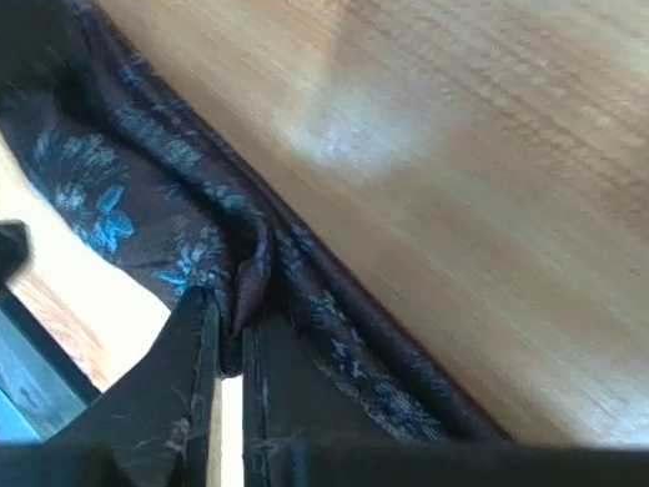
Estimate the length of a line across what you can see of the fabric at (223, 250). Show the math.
True size ≈ 2.8 cm
Opposite edges: (168, 304), (279, 197)
Size in pixels = √((279 - 168)² + (304 - 197)²) = 154 px
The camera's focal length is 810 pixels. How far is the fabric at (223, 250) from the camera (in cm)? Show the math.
Distance from the camera = focal length × true size / size in pixels = 810 × 2.8 / 154 = 14.7 cm
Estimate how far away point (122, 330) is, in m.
0.249
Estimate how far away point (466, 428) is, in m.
0.127
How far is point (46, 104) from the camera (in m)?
0.150
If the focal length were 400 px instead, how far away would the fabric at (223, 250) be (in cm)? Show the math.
Distance from the camera = focal length × true size / size in pixels = 400 × 2.8 / 154 = 7.3 cm
